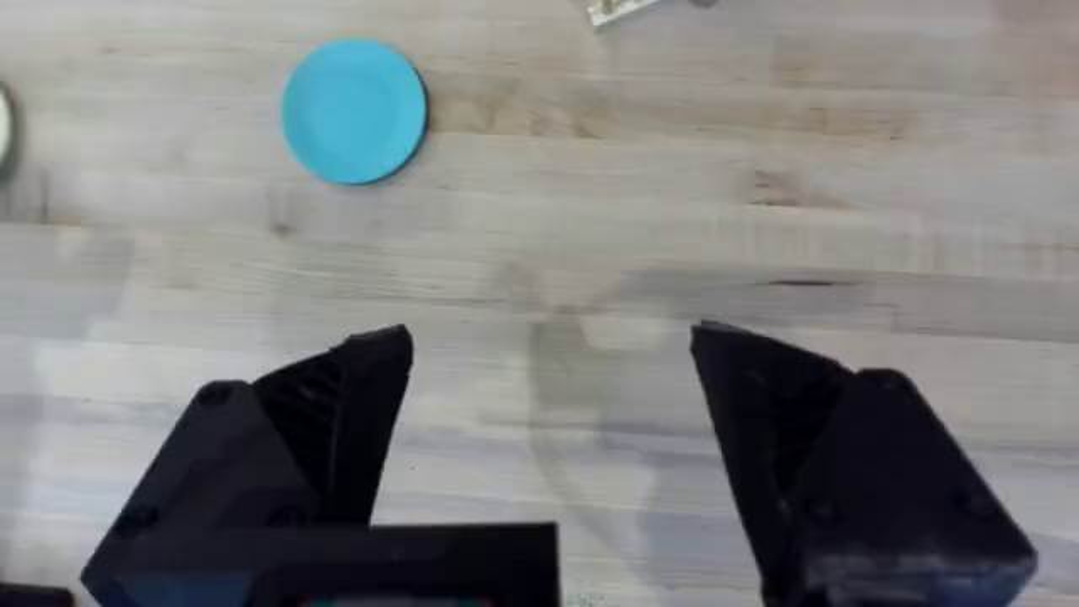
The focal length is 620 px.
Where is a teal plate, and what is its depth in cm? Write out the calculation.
Pixel: (354, 110)
Endpoints: (284, 112), (425, 112)
Size in pixels = 425 - 284 = 141 px
True size ≈ 11.3 cm
Distance = focal length · true size / size in pixels = 620 · 11.3 / 141 = 49.7 cm
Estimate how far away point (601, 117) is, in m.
0.479
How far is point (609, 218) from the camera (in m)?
0.476
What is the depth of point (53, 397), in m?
0.496
